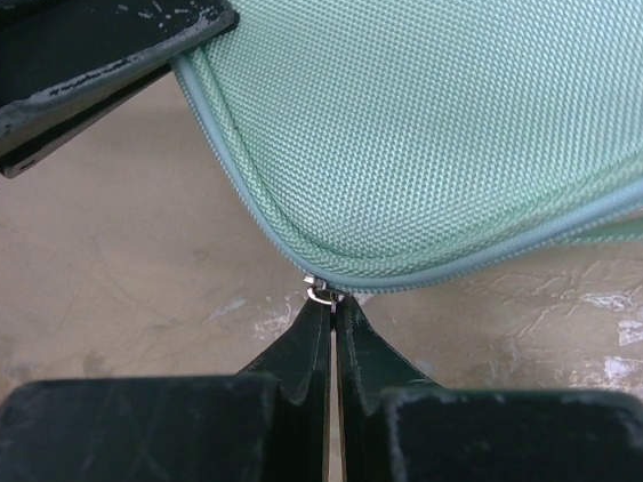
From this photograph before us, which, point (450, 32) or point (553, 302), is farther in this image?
point (553, 302)

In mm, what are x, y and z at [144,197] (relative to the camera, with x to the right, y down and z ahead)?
(-96, -24, 247)

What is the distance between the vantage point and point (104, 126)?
0.839 ft

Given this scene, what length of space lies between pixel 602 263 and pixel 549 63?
107 millimetres

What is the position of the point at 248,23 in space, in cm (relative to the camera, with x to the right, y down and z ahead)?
(-2.1, -6.2, 12.9)

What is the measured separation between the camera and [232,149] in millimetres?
124

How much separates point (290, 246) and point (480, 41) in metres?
0.07

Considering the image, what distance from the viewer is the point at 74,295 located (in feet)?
0.86

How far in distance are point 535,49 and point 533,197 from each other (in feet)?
0.12

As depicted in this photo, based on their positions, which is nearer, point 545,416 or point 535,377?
point 545,416

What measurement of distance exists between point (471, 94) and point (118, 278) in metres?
0.21

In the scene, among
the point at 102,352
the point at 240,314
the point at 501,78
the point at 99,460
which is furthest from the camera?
the point at 102,352

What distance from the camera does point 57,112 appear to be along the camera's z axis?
0.11 metres

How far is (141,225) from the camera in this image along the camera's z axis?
0.25 meters

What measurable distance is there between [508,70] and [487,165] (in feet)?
0.08

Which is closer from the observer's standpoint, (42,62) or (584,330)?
(42,62)

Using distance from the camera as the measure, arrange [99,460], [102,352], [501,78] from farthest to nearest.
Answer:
[102,352] > [501,78] > [99,460]

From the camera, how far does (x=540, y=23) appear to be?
0.10 m

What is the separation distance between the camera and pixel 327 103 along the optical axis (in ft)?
0.39

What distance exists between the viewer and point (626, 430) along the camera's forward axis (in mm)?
30

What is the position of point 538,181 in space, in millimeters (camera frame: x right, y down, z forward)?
(50, -14, 102)

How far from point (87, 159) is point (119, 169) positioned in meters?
0.02

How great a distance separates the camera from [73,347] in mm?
261
